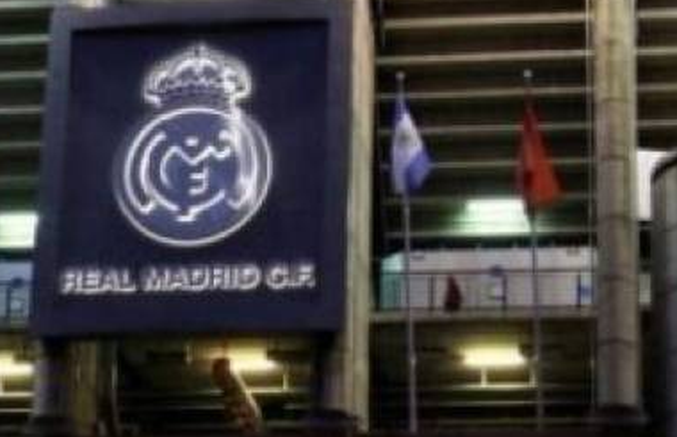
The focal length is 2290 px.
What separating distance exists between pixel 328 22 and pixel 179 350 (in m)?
9.46

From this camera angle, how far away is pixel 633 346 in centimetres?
5242

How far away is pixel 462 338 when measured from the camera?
57.1 m

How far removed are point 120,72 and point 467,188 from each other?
10475mm

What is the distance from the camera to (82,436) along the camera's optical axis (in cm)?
5351

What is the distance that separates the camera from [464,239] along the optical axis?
61.8 metres

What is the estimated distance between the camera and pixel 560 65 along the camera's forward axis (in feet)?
191

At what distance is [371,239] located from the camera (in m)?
59.8

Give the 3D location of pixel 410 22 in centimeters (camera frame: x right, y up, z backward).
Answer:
(184, 499, -5822)

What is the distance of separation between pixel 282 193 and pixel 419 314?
5.21m

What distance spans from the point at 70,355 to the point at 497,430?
10212 mm

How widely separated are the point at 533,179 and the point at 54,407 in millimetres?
12280

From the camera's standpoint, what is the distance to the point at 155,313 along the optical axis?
53.3 m

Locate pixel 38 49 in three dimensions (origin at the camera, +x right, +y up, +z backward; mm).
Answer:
(-7911, 4457, -59956)

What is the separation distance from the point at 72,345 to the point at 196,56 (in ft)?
25.2

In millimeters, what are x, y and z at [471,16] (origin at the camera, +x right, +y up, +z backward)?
(3367, 5107, -57974)

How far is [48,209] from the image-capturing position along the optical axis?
5476 centimetres

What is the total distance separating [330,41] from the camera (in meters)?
55.0
